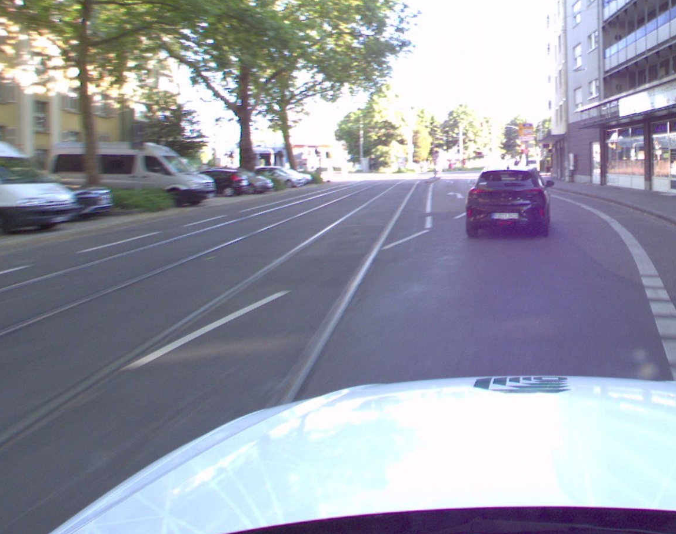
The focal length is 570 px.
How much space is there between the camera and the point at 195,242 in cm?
1357

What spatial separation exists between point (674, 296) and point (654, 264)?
188 centimetres

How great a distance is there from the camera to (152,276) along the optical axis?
31.4 feet

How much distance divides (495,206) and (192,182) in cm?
1734

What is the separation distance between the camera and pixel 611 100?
2246cm

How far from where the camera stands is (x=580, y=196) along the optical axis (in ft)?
77.5

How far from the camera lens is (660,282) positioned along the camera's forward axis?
6604 mm

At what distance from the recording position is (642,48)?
857 inches

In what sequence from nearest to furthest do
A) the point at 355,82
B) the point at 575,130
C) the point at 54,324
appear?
1. the point at 54,324
2. the point at 575,130
3. the point at 355,82

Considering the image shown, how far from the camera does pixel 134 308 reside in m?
7.45

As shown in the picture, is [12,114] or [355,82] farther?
[355,82]

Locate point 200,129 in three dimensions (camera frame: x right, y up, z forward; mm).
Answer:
(-10316, 11127, 49900)

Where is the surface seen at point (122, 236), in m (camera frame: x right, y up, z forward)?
(-4.79, 0.89, 15.92)

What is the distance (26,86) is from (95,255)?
102ft

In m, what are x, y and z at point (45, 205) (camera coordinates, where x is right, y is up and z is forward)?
(-6.84, 1.73, 17.02)

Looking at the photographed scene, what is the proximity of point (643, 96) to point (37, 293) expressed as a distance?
62.8ft

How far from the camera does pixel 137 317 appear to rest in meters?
6.94

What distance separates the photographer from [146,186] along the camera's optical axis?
25.8 metres

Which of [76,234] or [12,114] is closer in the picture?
[76,234]

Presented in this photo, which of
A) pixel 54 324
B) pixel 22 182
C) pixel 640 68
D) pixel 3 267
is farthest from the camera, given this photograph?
pixel 640 68

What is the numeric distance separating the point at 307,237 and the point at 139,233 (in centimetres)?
553

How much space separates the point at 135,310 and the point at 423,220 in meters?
9.22

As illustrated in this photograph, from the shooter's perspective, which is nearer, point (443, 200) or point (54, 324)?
point (54, 324)
